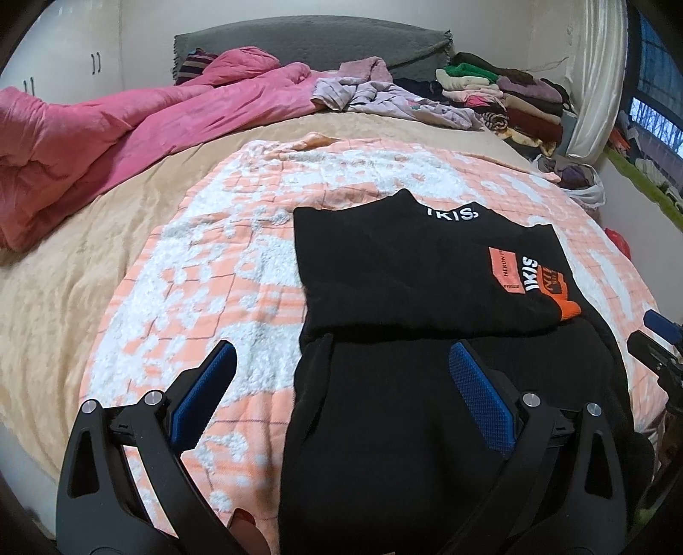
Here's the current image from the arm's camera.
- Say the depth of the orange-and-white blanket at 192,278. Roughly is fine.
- roughly 25 centimeters
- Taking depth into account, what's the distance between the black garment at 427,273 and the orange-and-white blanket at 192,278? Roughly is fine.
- roughly 25 centimeters
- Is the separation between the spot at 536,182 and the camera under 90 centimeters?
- yep
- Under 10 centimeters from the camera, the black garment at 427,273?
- nope
